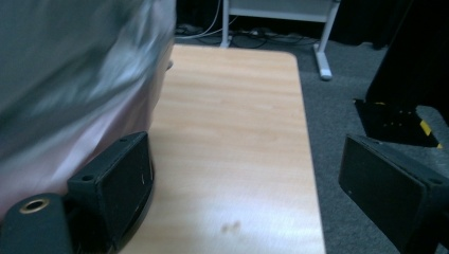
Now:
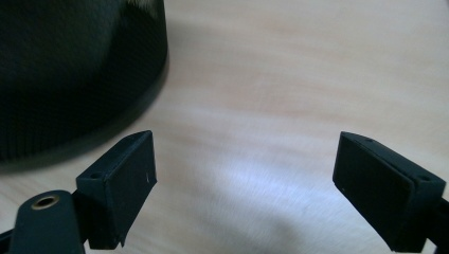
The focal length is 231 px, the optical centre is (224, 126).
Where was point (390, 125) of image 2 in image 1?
[249, 189]
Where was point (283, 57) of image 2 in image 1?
[178, 147]
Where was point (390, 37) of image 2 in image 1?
[257, 116]
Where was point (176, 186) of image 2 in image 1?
out of view
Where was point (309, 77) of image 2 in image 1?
[196, 161]
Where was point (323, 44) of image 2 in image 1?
[209, 131]
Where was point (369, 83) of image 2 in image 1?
[238, 157]
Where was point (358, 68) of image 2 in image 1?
[232, 146]
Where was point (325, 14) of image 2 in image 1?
[213, 103]
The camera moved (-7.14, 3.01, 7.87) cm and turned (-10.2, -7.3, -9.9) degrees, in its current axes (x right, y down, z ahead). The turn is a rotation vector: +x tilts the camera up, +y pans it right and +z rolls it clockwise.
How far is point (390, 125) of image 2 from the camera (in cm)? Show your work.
In image 1: (249, 189)
Lens distortion: small
Without the rotation = (249, 189) rotated by (10.2, 7.3, 9.9) degrees = (270, 153)
Parallax in x = 270 − 390 = -120 px
Pixels from centre = 270 − 224 = 46 px
Depth = (focal length × move right − pixels from centre × move ahead) / parallax = (231 × (-7.14) − 46 × 7.87) / (-120) = (-1649.34 − 362.02) / (-120) = -2011.36 / (-120) = 16.8 cm
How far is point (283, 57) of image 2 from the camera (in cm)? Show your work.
In image 1: (178, 147)
Lens distortion: small
Without the rotation = (178, 147) rotated by (10.2, 7.3, 9.9) degrees = (209, 100)
Parallax in x = 209 − 283 = -74 px
Pixels from centre = 209 − 224 = -15 px
Depth = (focal length × move right − pixels from centre × move ahead) / parallax = (231 × (-7.14) − (-15) × 7.87) / (-74) = (-1649.34 − (-118.05)) / (-74) = -1531.29 / (-74) = 20.7 cm
